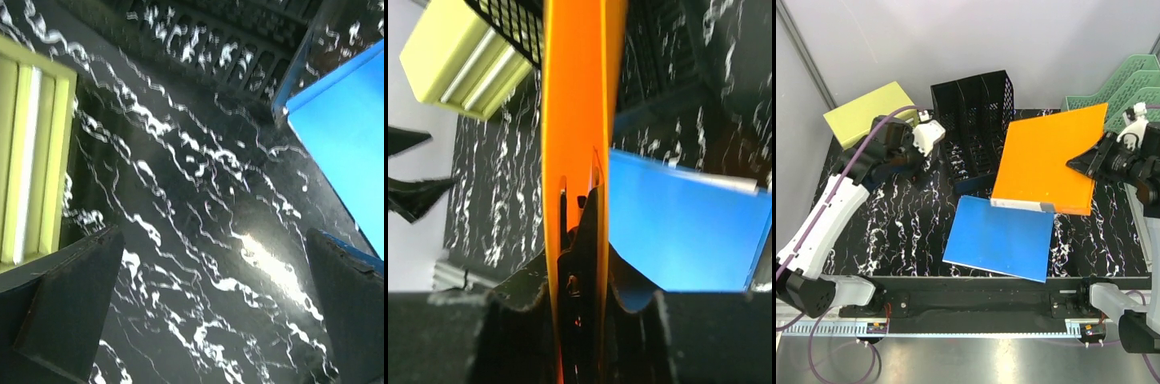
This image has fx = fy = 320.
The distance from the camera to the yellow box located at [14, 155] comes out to 37.4 cm.
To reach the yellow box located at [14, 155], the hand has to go left.
